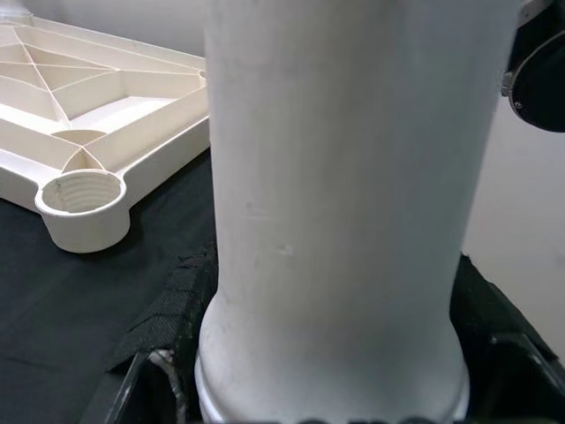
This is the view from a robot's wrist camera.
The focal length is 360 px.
the empty threaded socket at <82, 196> z-depth ... 27 centimeters
less depth (point <1, 248> vs point <39, 163>) ... Point <1, 248>
point <320, 21>/point <508, 83> closer to camera ... Point <320, 21>
depth at point <491, 408> ... 6 centimeters
distance from camera to point <11, 333> ... 21 centimeters
point <26, 297> observed depth ... 23 centimeters
